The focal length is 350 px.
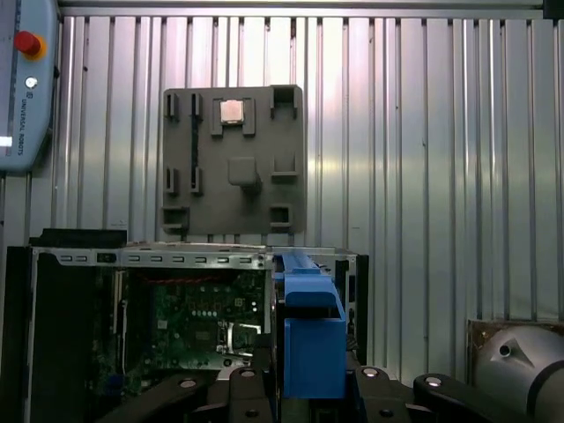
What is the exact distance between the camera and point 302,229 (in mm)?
517

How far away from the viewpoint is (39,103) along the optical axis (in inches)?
19.33

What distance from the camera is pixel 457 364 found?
1.671ft

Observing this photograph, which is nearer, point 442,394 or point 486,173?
point 442,394

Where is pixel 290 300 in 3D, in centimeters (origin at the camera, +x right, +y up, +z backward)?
(0.3, -2.8, -11.6)

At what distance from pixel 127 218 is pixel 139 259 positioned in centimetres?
20.5

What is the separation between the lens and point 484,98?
0.53 m

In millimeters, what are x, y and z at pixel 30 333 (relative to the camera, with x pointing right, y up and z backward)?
(-251, -119, -347)

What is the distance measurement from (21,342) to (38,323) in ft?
0.07

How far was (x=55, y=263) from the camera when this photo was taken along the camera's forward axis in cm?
38.7

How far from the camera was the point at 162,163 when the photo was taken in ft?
1.71

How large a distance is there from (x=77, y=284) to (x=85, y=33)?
15.21 inches

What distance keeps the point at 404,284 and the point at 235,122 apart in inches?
13.52

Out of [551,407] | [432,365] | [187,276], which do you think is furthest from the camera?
[432,365]

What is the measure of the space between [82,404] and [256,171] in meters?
0.40

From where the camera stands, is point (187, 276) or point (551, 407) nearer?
point (187, 276)

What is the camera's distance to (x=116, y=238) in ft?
1.24

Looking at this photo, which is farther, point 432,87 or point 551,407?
point 432,87

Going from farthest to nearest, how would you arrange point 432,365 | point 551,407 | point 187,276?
point 432,365
point 551,407
point 187,276

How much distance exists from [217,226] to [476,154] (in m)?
0.40

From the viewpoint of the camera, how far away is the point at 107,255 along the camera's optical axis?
34.6cm

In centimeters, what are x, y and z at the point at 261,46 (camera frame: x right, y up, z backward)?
(-2.9, 25.9, -53.2)

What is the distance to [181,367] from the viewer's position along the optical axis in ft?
1.60
